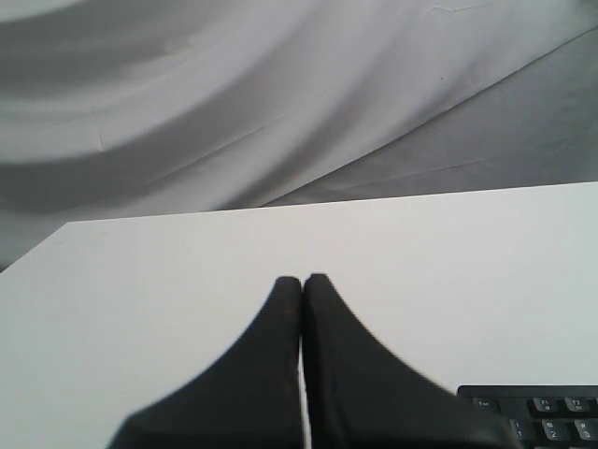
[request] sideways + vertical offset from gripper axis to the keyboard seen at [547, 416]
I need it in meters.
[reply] right by 0.150 m; down by 0.148 m
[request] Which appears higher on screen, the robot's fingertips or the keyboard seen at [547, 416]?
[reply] the robot's fingertips
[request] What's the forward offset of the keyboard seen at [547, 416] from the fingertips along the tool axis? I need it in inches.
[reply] 4.7 in
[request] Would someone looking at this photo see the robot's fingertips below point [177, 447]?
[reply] no
